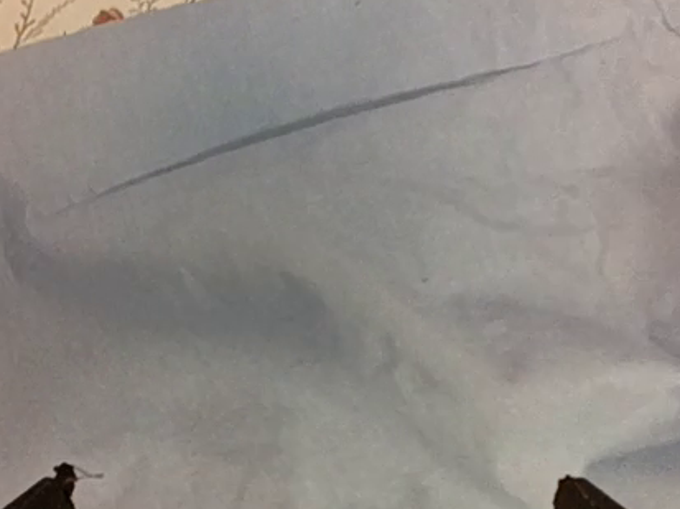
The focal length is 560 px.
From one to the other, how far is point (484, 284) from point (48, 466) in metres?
0.195

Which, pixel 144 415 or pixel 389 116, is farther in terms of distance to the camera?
pixel 389 116

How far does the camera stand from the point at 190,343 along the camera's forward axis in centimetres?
20.7

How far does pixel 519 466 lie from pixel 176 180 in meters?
0.191

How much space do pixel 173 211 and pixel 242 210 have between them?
28 millimetres

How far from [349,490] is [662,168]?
0.805ft

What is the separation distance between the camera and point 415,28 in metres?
0.267

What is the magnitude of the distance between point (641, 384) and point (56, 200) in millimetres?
282

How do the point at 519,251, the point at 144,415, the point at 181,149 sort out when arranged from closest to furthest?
the point at 144,415 < the point at 181,149 < the point at 519,251

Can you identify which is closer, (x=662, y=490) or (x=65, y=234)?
(x=65, y=234)

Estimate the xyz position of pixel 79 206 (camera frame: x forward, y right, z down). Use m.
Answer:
(0.208, -0.104, -0.019)

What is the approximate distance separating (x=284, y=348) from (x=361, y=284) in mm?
41

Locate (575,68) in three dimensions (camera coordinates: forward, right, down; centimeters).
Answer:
(28.9, 13.5, -10.4)

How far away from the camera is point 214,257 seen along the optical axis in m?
0.217

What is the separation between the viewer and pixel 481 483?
22.1 cm

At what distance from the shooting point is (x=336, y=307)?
0.736 ft

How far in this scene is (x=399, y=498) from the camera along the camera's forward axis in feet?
0.697

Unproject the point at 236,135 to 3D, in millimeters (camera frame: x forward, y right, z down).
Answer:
(231, -44, -50)

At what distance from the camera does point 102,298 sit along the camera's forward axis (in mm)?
202

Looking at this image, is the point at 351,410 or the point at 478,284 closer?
the point at 351,410

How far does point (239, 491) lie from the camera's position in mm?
199

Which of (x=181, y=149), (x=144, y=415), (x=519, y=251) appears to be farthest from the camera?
(x=519, y=251)

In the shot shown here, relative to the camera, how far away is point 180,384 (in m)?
0.203
